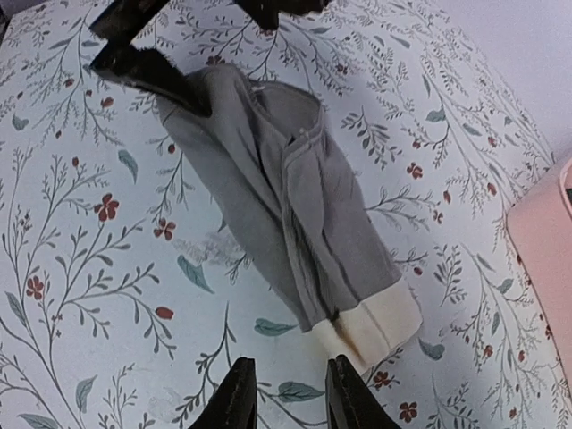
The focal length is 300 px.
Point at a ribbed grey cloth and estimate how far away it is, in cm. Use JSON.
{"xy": [282, 185], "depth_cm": 17.4}
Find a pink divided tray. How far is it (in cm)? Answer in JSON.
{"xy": [541, 219], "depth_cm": 20.8}
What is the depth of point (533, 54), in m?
0.33
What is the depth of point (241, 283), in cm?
18.7
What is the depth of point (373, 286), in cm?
16.5
